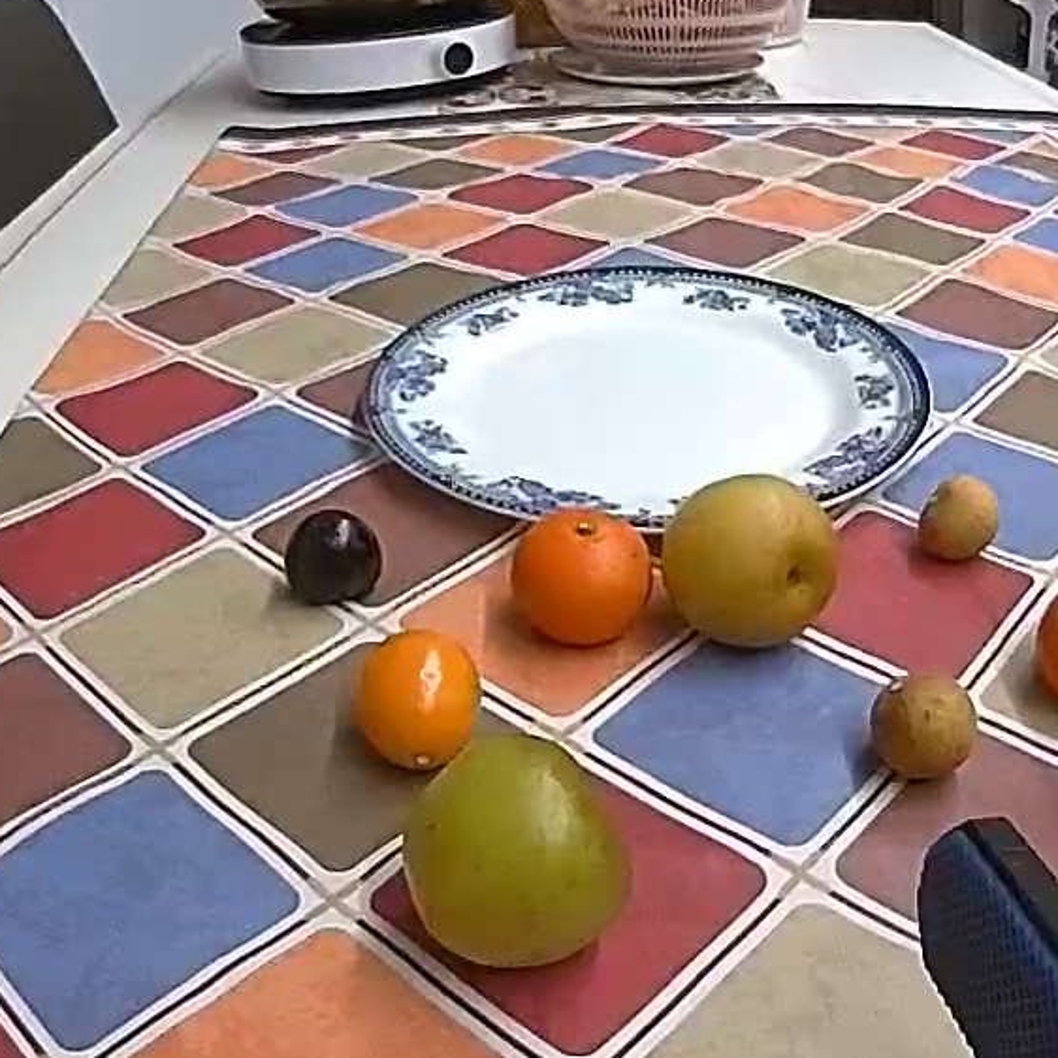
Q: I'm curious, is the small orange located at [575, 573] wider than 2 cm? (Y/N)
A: Y
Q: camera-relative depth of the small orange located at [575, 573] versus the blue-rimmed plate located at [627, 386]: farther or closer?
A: closer
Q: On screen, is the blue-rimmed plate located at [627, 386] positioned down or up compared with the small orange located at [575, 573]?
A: up
